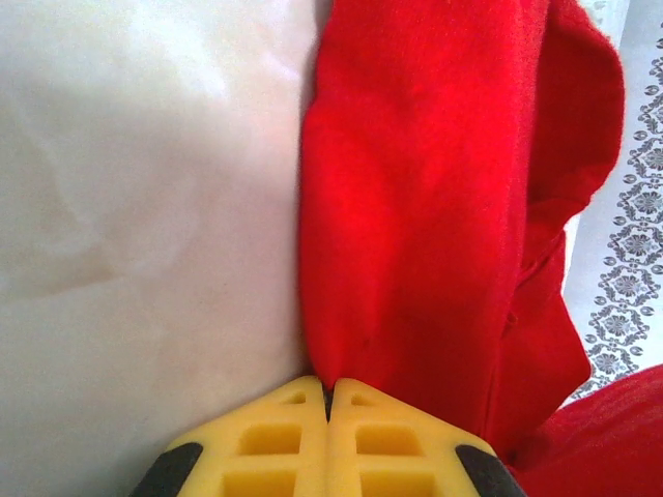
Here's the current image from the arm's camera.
Ranking the spot at (201, 164) and the spot at (382, 231) by distance from the camera, which comes out farther?
the spot at (382, 231)
How far back from the lens is the spot at (226, 26)? No need to be exact.
roughly 61 mm
please estimate depth for the spot at (265, 424)
No need to be exact.
roughly 72 mm
dist the spot at (125, 437) to the spot at (201, 164)? No need to be exact.
roughly 43 mm
Range to the spot at (244, 100)? No need to be exact.
roughly 66 mm
Distance between the spot at (244, 100) and the spot at (265, 424) please
No need to be exact.
roughly 55 mm
